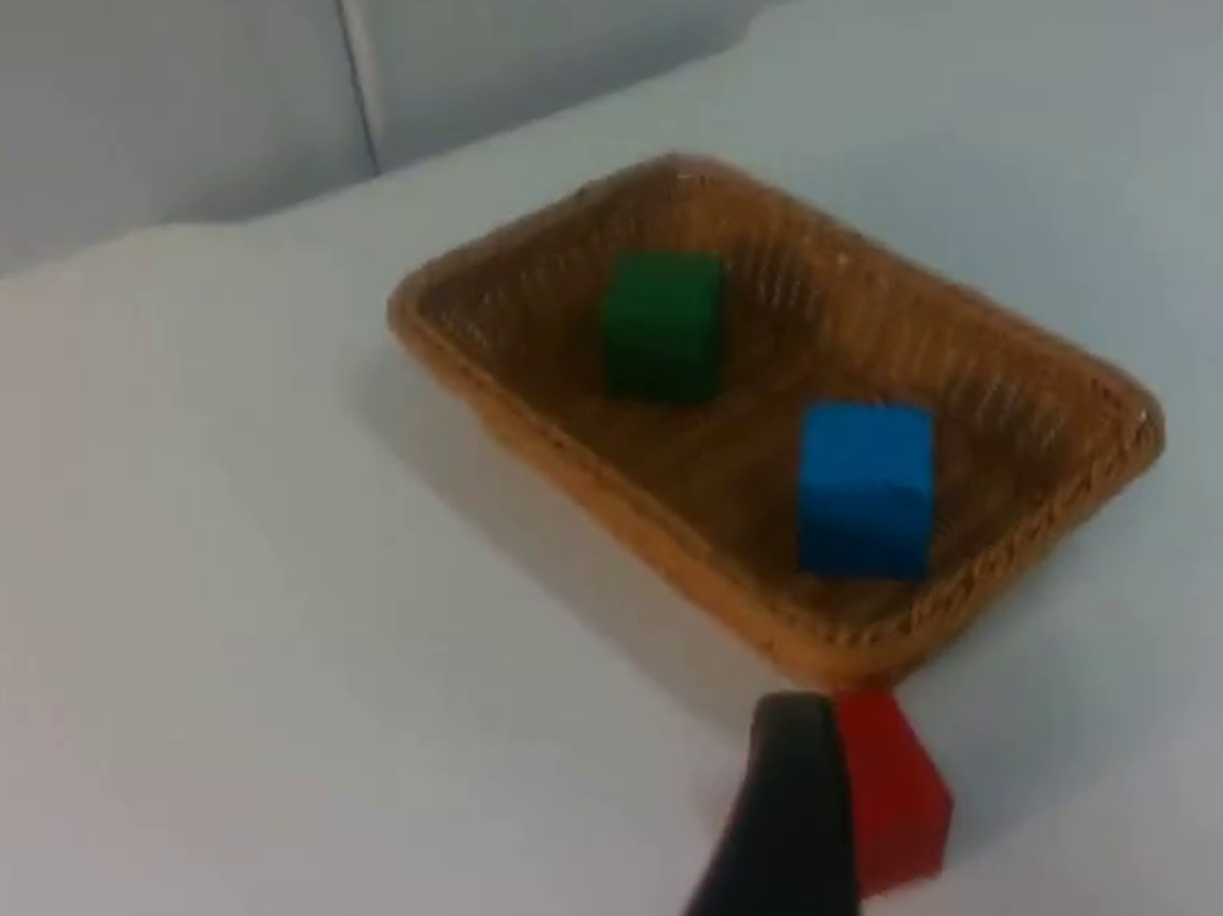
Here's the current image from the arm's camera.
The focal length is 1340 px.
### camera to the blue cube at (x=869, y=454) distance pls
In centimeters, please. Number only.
50.4

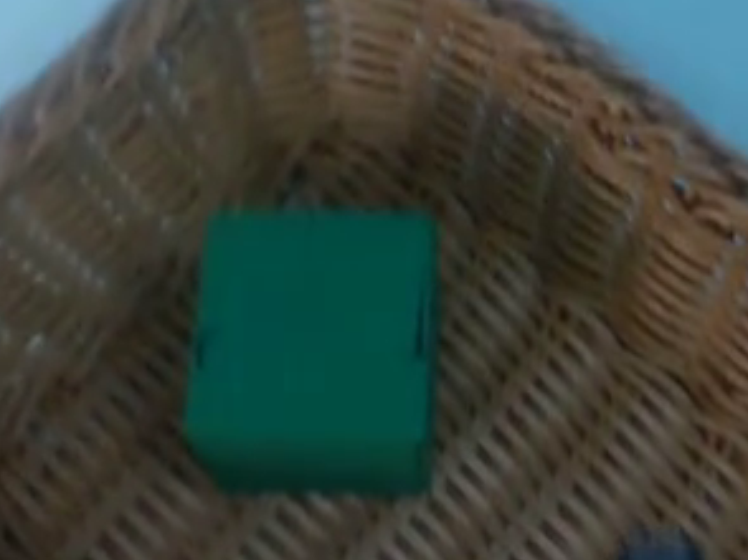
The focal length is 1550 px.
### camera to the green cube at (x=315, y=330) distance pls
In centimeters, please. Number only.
31.8

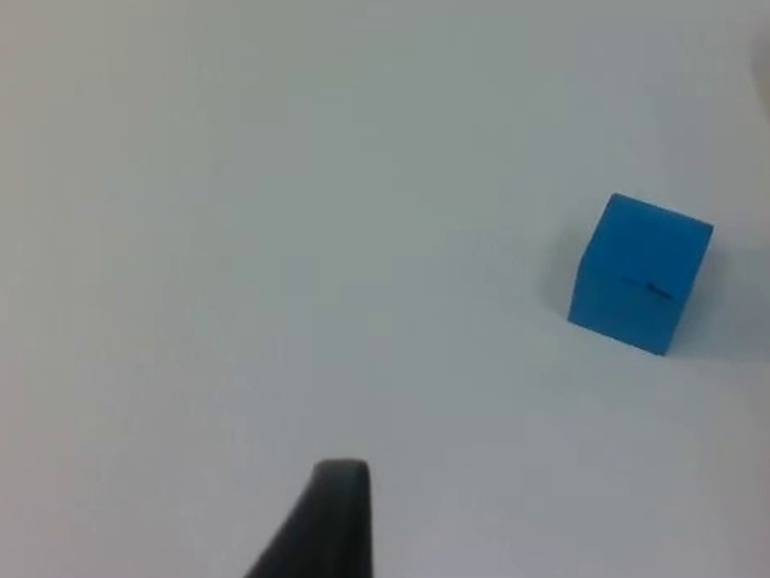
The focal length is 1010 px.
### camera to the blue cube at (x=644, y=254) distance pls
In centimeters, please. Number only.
45.8

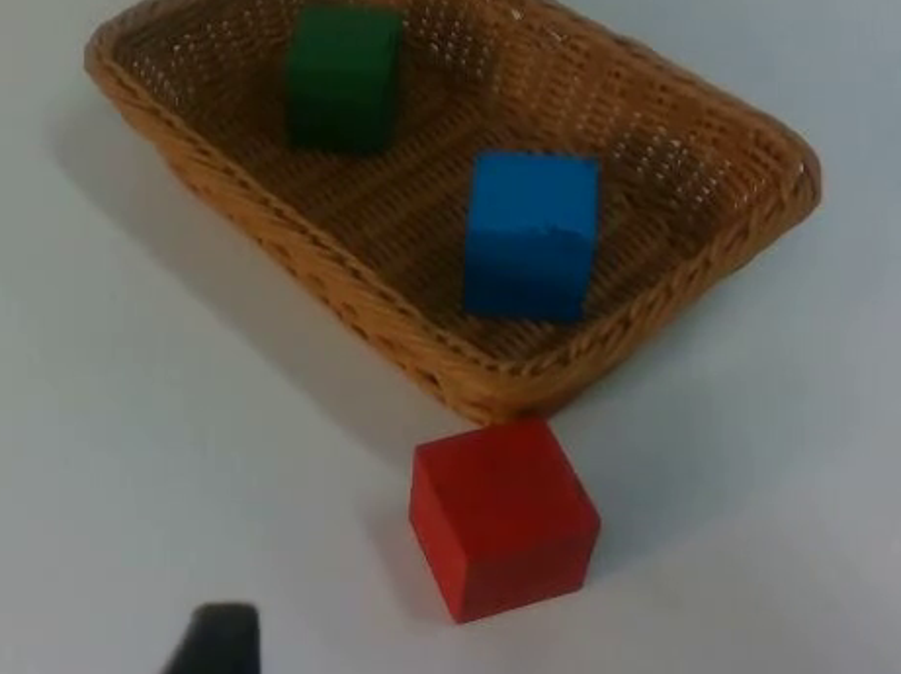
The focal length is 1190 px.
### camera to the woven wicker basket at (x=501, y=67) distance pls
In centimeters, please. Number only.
58.5

